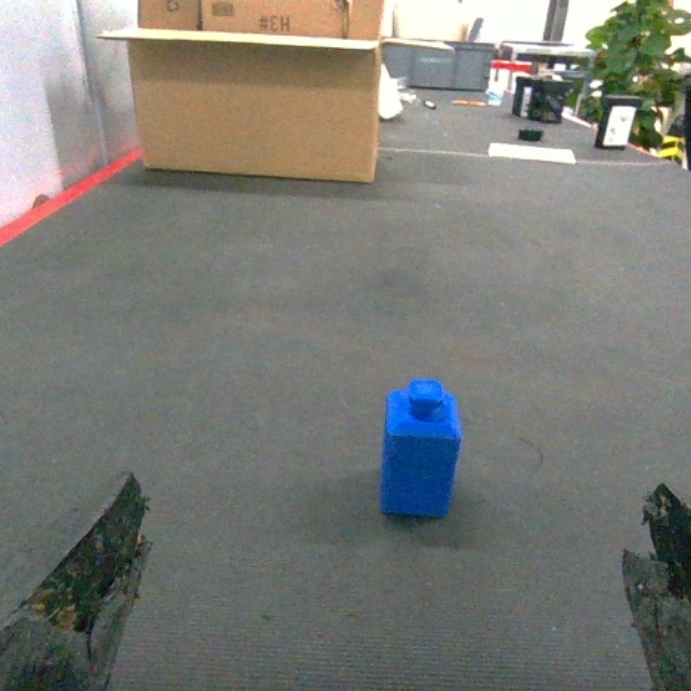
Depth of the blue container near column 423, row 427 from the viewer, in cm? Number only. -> 36.8
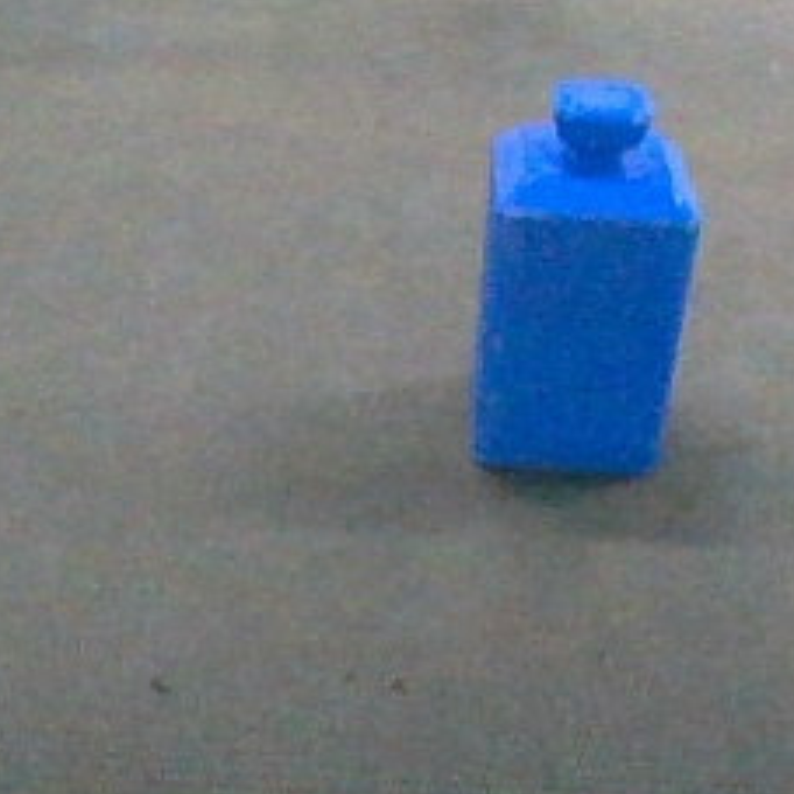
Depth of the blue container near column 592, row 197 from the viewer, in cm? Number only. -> 31.7
